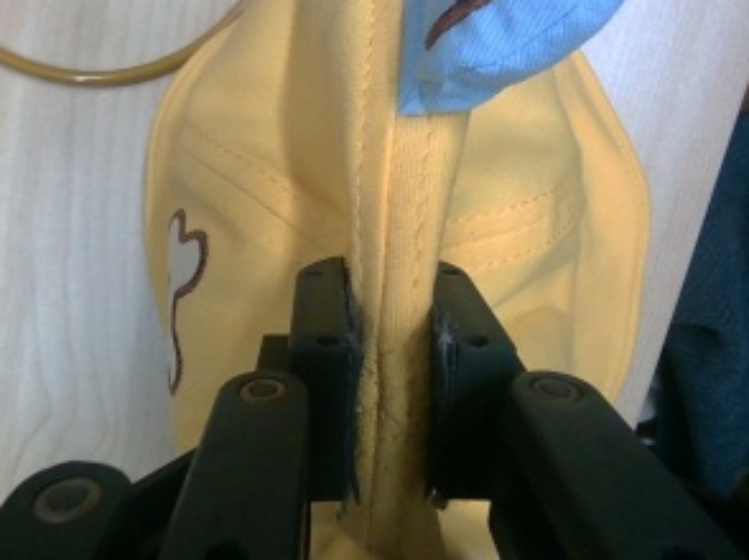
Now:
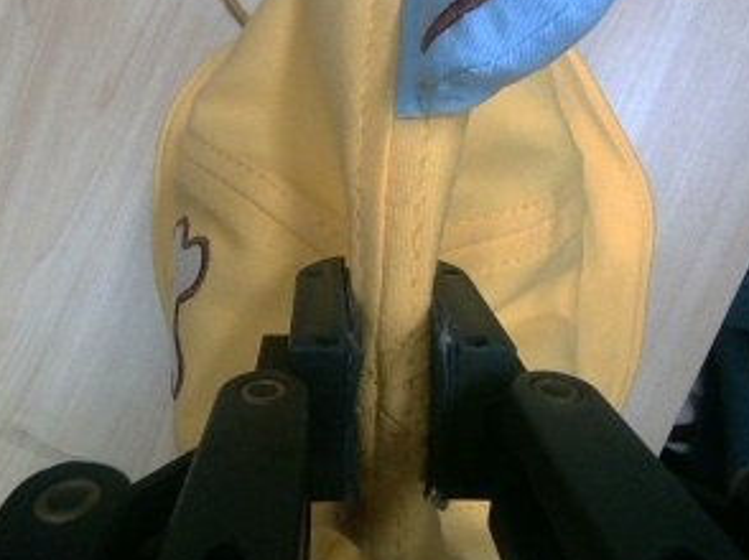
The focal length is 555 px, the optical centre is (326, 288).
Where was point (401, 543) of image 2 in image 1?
moved
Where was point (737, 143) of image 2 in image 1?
[662, 93]
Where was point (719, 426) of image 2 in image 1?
[685, 424]
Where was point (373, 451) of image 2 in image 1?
moved
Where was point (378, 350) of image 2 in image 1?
moved
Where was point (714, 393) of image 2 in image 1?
[674, 389]
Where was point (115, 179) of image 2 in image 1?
out of view
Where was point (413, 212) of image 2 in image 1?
moved
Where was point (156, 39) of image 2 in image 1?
out of view
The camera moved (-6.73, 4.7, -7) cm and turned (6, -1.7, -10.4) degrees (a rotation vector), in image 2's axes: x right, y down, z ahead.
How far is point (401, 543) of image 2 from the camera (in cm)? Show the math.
Match in image 1: it moved, so can't triangulate
Depth: about 9.1 cm
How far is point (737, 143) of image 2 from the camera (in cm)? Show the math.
Match in image 1: (662, 93)
Lens distortion: small
Without the rotation = (662, 93) rotated by (-6, 1.7, 10.4) degrees = (701, 217)
Shift in y = 217 - 143 = 74 px
Pixels from centre = 217 - 288 = -71 px
Depth = (focal length * move down - pixels from centre * move ahead) / shift = (555 * 4.7 - (-71) * (-7)) / 74 = (2608.5 - 497) / 74 = 2111.5 / 74 = 28.5 cm
